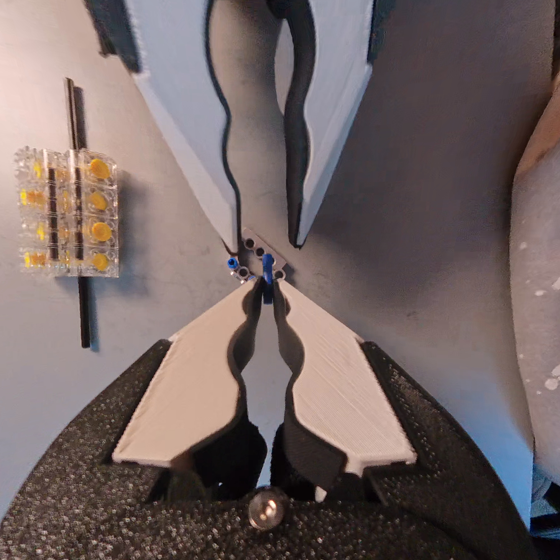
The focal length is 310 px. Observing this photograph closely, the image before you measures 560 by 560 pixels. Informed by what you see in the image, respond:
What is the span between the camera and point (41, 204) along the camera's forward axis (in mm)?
166

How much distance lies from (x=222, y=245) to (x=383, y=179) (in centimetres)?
10.9

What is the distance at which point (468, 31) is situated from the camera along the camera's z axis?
210 mm

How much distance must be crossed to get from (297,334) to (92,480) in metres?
0.064

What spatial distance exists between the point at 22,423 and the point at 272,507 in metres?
0.214

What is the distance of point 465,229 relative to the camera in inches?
8.26

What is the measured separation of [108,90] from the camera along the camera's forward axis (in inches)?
7.42

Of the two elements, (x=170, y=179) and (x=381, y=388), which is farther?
(x=170, y=179)

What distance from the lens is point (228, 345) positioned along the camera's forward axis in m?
0.092

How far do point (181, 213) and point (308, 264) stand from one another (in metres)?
0.084

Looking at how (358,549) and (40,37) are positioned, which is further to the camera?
(40,37)

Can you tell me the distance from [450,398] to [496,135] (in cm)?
17.4

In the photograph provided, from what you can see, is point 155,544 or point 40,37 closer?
point 155,544

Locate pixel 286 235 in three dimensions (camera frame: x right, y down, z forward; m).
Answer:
(0.004, -0.026, 0.198)

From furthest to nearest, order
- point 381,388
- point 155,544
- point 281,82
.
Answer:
point 281,82, point 381,388, point 155,544

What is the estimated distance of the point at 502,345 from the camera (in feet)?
0.696

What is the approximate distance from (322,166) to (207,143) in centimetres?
4.1

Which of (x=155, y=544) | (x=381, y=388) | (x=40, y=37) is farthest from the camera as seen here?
(x=40, y=37)

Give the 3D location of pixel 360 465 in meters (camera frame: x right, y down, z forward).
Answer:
(0.016, 0.038, 0.060)

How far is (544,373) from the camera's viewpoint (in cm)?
19.1

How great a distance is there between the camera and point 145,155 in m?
0.190

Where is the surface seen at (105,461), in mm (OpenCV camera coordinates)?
(-36, 37, 58)

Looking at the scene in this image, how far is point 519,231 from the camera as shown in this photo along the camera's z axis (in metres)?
0.189
